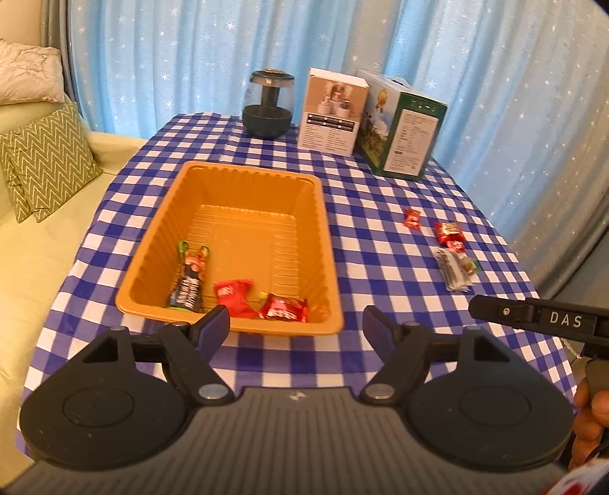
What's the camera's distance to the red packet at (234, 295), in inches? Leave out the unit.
11.6
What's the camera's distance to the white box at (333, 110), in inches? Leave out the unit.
23.0
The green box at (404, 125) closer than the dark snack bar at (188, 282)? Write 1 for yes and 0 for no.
0
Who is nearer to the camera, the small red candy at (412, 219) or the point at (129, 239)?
point at (129, 239)
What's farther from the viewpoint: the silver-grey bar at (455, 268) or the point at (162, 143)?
point at (162, 143)
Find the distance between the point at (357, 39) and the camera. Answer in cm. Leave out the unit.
63.2
